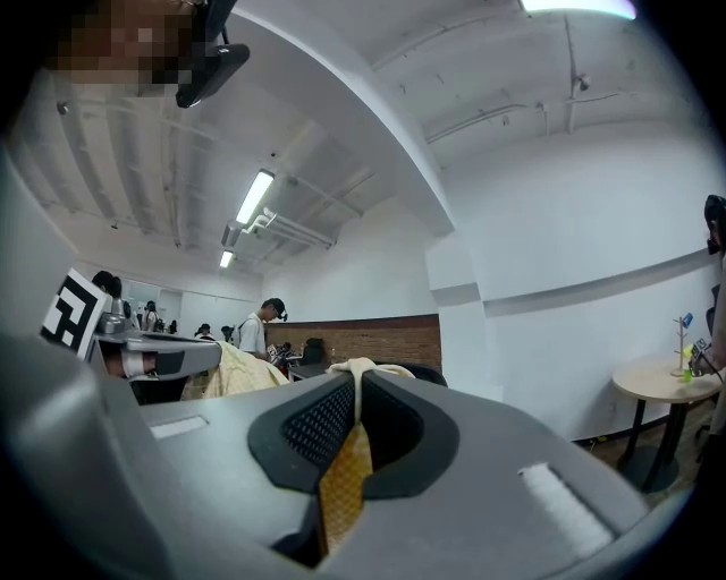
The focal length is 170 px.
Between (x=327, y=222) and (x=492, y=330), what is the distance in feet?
9.314

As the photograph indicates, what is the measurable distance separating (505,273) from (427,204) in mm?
947

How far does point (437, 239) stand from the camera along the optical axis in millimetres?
1539

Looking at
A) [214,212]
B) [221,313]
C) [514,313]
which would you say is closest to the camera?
[514,313]

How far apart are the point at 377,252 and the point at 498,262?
58.00 inches

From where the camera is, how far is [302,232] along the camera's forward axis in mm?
2653

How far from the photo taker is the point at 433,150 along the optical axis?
1.542 m

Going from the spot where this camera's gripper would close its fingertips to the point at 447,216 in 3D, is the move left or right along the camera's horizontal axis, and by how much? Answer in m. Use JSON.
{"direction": "right", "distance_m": 0.683}

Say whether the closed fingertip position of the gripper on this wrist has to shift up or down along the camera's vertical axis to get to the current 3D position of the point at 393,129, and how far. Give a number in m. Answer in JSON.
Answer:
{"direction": "up", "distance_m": 0.852}

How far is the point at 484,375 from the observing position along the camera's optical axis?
120.5cm

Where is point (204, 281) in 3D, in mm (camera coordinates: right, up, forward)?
(-4723, 176, 4000)

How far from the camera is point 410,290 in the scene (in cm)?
193.6

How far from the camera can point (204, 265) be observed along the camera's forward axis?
4.024 meters

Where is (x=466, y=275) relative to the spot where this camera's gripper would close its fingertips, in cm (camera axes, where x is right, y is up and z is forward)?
(87.0, 15.1, 121.3)

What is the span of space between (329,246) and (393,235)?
1.336m

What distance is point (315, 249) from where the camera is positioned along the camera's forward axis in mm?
3358

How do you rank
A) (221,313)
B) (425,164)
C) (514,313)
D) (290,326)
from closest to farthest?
(425,164)
(514,313)
(290,326)
(221,313)

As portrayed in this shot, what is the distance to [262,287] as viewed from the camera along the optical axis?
524.7 cm

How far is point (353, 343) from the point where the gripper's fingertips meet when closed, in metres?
2.511

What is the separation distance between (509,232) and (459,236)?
50.6 cm

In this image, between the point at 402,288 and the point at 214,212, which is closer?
the point at 402,288

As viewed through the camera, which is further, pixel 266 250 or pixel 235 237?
pixel 266 250

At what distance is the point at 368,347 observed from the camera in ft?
7.553

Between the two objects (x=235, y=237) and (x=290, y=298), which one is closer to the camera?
(x=235, y=237)

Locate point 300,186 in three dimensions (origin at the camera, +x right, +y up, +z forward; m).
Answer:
(-0.933, 1.471, 2.196)

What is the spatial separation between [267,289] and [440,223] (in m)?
5.184

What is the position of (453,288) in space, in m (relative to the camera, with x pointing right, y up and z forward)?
(0.773, -0.008, 1.395)
